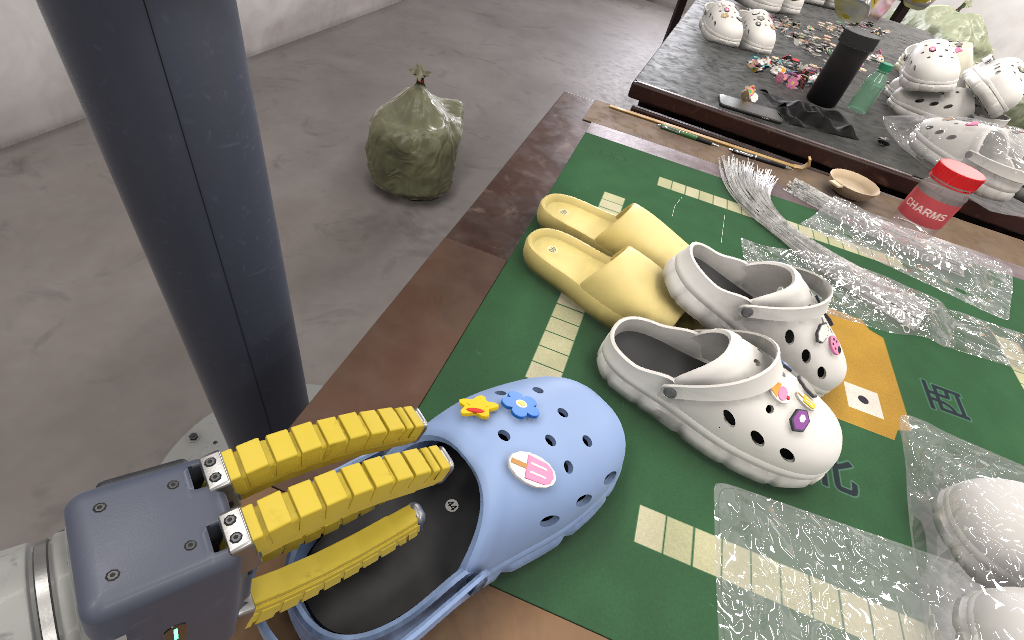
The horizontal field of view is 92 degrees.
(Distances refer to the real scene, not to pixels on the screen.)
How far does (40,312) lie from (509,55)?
306.9 centimetres

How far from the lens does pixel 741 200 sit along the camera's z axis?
2.930 feet

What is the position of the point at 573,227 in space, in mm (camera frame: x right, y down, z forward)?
(86, -129, 687)

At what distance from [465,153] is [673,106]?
137.4 centimetres

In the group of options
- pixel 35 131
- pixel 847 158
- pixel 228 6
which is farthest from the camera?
pixel 35 131

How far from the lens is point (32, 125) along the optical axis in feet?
6.018

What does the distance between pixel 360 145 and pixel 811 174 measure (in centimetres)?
184.9

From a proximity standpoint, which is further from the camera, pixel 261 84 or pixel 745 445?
pixel 261 84

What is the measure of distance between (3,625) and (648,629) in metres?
0.374

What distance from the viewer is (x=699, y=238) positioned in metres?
0.790

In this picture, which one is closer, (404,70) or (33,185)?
(33,185)

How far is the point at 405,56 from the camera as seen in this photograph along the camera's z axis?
121.48 inches

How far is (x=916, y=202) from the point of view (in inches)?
36.01

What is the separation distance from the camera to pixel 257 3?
8.485ft

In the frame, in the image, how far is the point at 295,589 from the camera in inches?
10.30

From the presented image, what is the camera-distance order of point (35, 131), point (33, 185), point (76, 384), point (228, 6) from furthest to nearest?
point (35, 131), point (33, 185), point (76, 384), point (228, 6)

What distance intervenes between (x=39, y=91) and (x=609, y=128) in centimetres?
214.0

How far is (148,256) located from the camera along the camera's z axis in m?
0.574

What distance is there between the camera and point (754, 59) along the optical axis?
57.43 inches

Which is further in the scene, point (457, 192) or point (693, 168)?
point (457, 192)

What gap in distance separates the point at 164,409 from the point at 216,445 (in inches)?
11.75

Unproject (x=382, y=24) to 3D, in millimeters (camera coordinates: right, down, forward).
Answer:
(-893, -2039, 3409)

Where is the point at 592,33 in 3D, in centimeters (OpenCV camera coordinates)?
(68.9, -245.4, 423.3)
